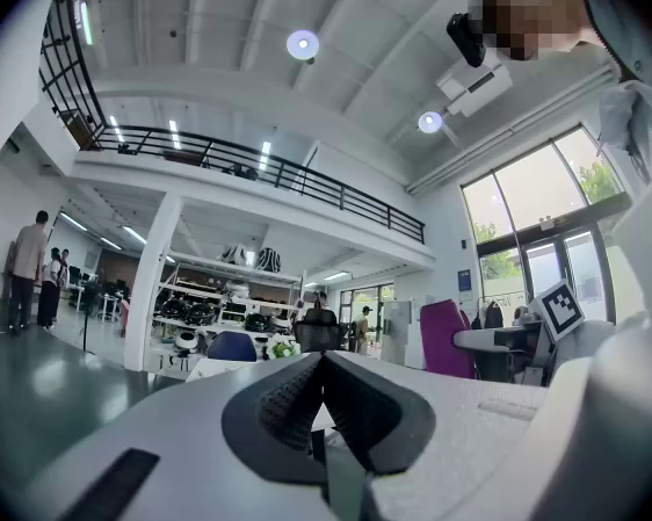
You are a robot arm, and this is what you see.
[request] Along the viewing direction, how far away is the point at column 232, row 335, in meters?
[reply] Around 1.42 metres
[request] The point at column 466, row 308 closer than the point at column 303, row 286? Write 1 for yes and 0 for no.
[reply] 0
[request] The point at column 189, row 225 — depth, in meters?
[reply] Around 3.25 metres
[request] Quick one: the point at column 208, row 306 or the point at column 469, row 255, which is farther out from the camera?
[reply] The point at column 469, row 255
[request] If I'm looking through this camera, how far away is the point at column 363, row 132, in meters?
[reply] Around 4.19 metres
